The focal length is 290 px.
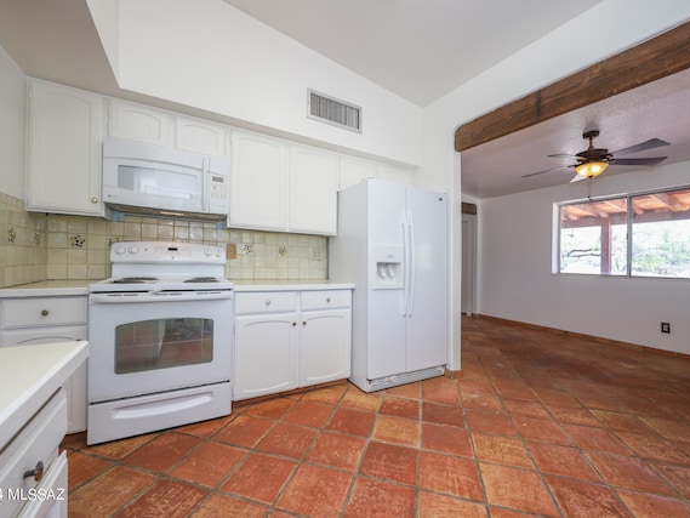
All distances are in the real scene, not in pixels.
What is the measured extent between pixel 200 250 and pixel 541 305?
508 cm

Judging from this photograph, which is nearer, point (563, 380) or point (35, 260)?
point (35, 260)

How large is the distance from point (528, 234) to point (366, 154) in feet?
12.0

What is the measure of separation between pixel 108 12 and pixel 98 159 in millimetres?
816

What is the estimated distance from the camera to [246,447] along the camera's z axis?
1.66 meters

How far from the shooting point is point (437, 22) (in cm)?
210

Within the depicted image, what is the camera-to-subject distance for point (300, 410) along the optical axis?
2061 mm

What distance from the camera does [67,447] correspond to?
162cm

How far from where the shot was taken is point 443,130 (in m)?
2.88

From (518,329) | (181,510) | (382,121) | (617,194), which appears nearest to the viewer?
(181,510)

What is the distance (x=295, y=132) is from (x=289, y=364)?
1.85 metres

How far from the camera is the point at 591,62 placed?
184 cm

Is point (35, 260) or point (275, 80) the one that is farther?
point (275, 80)

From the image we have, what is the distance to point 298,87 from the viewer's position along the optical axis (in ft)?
8.10

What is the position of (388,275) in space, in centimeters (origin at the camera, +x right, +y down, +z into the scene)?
(37, 14, 251)

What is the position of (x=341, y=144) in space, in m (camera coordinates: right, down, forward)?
(-0.03, -1.03, 2.66)

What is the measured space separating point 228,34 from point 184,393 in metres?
2.51

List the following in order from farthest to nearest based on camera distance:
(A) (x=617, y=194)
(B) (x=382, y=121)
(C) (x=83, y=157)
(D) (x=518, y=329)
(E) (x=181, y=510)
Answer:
(D) (x=518, y=329), (A) (x=617, y=194), (B) (x=382, y=121), (C) (x=83, y=157), (E) (x=181, y=510)

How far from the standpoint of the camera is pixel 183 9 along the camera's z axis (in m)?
2.01

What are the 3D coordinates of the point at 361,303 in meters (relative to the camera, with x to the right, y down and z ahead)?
(0.14, 0.37, 2.42)

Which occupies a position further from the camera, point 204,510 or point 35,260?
point 35,260

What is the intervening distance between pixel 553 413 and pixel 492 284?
3762 millimetres

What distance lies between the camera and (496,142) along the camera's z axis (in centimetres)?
312
